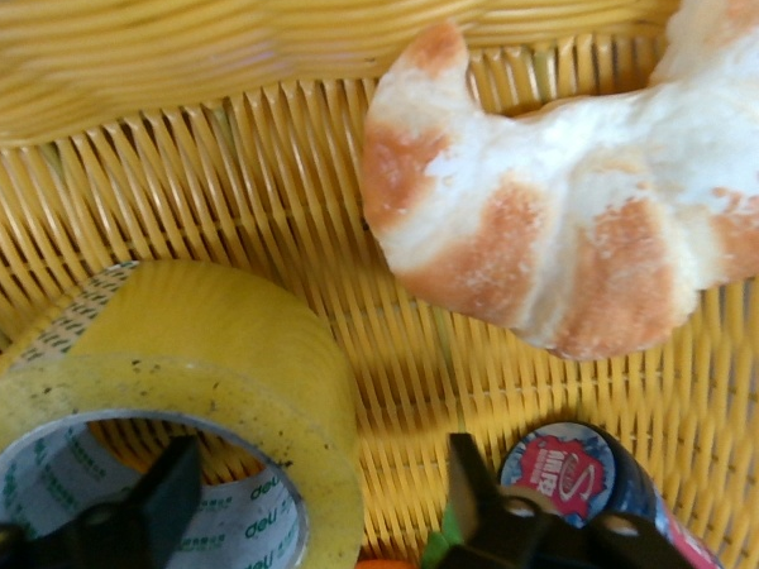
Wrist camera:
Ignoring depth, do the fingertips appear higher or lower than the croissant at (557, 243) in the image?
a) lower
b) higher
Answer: a) lower
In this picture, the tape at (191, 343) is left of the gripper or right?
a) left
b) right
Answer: a) left
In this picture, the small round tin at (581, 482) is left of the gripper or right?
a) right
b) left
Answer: a) right
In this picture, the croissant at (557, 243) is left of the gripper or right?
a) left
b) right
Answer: b) right
